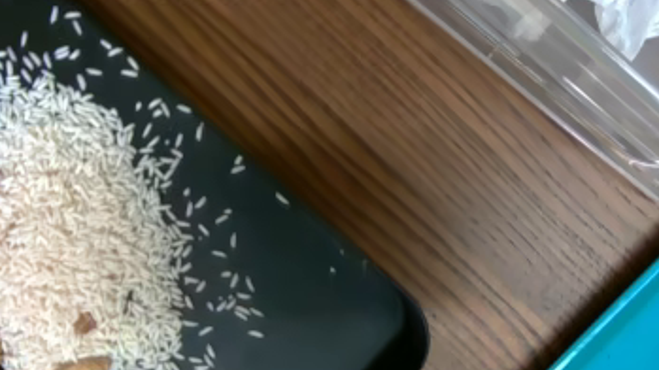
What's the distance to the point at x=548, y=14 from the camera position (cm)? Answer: ~17.3 centimeters
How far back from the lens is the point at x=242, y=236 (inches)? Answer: ~11.3 inches
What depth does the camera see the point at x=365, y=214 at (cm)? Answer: ~28.2 centimeters
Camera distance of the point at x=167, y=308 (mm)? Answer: ~291 millimeters
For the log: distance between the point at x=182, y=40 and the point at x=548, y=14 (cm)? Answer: ~17.3 centimeters
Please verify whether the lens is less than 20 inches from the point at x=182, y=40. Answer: yes
